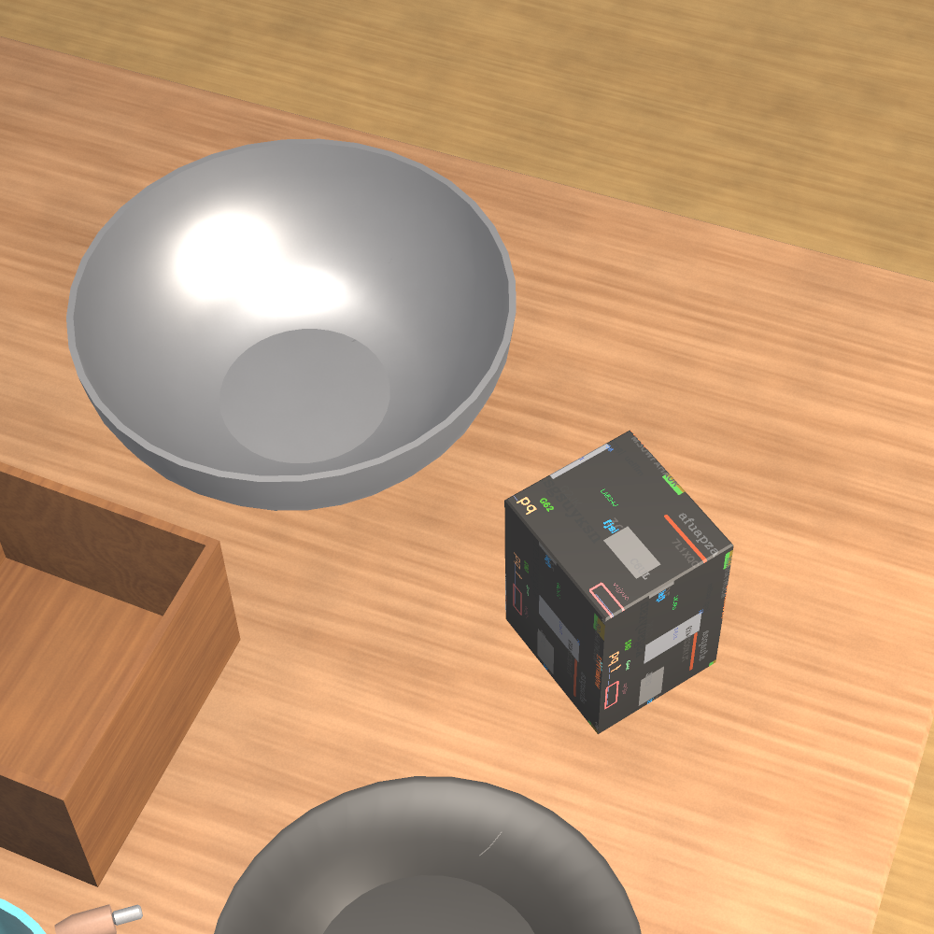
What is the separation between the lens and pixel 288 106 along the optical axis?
1.957 m

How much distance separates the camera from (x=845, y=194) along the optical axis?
1874mm

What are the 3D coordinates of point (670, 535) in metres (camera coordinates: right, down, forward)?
(0.076, 0.026, 0.768)

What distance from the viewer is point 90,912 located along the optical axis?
0.766m

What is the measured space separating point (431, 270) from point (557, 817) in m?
0.274

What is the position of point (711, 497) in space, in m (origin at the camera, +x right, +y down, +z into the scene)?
(0.106, 0.013, 0.885)

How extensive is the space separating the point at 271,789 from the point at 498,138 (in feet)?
3.958

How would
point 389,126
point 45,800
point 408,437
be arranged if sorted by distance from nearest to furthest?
point 45,800 → point 408,437 → point 389,126

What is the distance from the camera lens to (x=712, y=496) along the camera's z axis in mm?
885

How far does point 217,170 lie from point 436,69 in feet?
3.595

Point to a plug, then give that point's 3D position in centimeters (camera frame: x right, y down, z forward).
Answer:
(98, 920), at (-13.8, 17.0, 76.3)

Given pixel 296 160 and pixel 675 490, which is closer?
pixel 675 490

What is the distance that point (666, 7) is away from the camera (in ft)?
6.652

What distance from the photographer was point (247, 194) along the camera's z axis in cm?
93.3

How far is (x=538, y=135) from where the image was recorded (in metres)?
1.927

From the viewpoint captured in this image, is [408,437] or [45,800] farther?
[408,437]

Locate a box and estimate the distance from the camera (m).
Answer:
(615, 579), 0.757 m

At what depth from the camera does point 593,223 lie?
3.216ft

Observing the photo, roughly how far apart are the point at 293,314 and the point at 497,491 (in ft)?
0.444
